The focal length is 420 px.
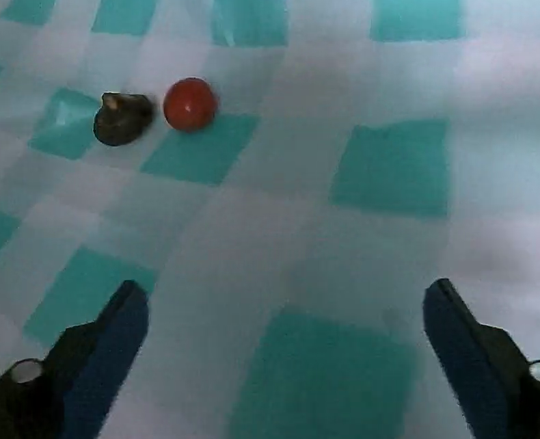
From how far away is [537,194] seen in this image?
0.457ft

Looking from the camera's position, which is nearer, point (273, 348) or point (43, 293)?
point (273, 348)

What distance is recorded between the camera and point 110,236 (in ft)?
0.621

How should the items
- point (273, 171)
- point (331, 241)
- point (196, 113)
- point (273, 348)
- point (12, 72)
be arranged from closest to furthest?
1. point (273, 348)
2. point (331, 241)
3. point (273, 171)
4. point (196, 113)
5. point (12, 72)

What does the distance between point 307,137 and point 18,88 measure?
0.226m

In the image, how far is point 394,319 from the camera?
138 mm

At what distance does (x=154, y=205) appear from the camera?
199mm

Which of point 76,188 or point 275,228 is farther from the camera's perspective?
point 76,188

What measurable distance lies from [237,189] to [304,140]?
0.142 feet

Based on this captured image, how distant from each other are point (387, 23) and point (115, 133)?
17.5cm

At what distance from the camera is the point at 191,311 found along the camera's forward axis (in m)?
0.156

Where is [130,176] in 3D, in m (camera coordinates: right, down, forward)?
(-0.075, -0.022, 0.217)

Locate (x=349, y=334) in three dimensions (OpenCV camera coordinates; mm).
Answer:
(27, 40, 138)

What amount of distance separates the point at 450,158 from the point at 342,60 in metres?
0.095

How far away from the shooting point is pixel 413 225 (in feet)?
0.530

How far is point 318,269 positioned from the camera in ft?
0.518

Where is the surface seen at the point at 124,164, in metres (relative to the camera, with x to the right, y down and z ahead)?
(-0.081, -0.030, 0.224)

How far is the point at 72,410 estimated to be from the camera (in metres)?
0.067

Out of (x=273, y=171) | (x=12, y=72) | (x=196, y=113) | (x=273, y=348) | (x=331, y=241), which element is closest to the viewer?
(x=273, y=348)

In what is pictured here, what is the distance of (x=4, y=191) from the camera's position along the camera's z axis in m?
0.233

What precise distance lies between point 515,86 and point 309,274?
127mm

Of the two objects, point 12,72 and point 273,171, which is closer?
point 273,171

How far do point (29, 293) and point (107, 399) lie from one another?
0.124m
